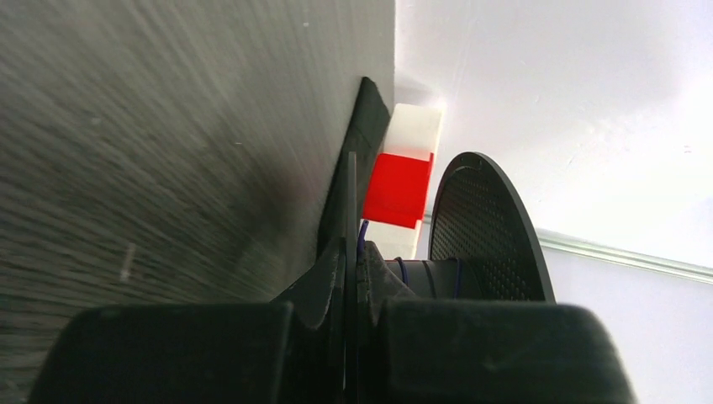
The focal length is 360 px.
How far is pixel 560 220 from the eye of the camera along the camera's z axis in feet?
2.945

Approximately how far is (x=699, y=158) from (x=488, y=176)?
675 millimetres

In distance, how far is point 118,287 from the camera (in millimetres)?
100

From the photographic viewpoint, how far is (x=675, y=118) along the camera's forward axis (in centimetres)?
53.0

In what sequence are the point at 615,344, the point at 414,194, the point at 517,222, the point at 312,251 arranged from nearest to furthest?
the point at 517,222 → the point at 312,251 → the point at 414,194 → the point at 615,344

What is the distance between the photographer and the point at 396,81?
58.2cm

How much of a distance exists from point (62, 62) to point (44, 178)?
0.079 feet

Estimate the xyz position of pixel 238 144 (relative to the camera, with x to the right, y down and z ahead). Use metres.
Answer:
(-0.048, -0.024, 0.147)

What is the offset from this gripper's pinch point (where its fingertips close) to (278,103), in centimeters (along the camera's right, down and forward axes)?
(-3.5, -6.6, 2.7)

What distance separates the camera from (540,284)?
0.120m

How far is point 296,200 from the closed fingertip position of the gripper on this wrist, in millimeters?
88

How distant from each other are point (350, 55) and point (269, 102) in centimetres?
14.1

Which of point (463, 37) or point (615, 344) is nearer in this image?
point (463, 37)

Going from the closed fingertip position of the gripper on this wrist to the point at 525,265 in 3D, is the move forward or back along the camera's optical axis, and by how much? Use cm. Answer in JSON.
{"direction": "back", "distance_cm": 2.1}

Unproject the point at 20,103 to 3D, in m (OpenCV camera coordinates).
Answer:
(-0.063, -0.019, 0.068)

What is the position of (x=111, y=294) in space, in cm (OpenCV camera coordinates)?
(-6.6, 2.4, 9.7)

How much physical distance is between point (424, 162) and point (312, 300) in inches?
17.53

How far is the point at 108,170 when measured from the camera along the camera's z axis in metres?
0.089

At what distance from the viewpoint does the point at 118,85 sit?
0.087 meters

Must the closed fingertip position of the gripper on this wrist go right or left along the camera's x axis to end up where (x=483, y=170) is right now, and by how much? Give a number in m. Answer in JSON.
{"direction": "right", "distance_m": 0.061}

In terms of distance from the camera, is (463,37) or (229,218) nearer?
(229,218)

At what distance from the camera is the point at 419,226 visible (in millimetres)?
444

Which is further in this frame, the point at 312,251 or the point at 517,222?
the point at 312,251

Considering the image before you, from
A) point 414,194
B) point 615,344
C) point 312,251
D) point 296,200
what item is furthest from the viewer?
point 615,344

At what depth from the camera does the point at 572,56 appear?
47.2 cm

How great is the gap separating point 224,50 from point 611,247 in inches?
43.46

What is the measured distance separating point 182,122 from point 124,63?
1.04 inches
